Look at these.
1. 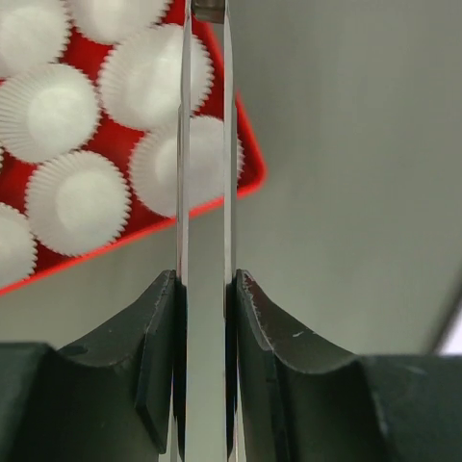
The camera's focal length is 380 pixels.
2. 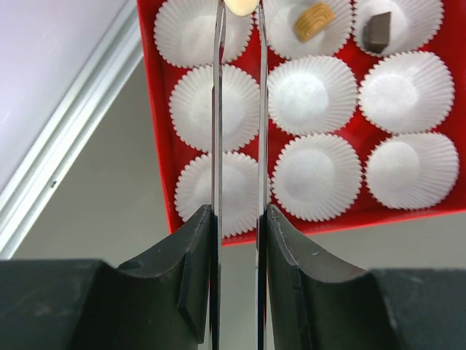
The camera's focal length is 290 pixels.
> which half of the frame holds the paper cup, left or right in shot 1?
Left
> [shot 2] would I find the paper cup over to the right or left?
Right
